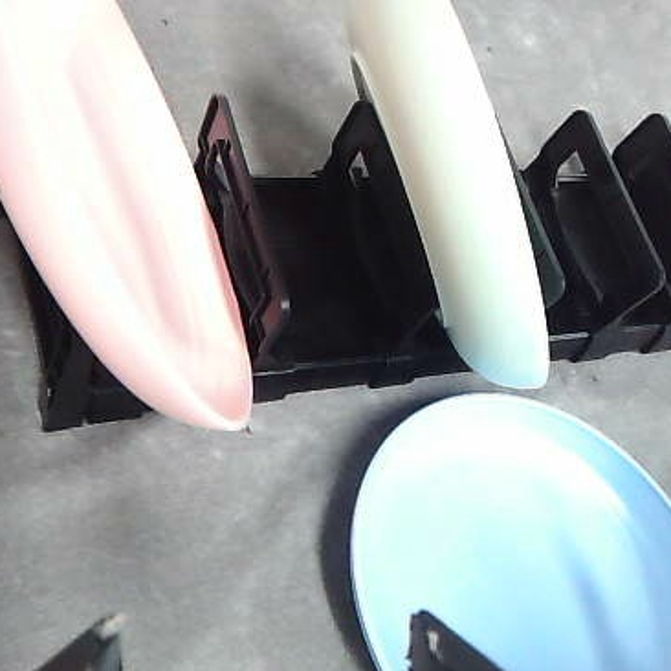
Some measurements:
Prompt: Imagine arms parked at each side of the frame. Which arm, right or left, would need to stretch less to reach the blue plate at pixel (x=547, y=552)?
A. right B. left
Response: A. right

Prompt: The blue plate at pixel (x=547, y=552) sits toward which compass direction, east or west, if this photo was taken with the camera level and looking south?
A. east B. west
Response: B. west

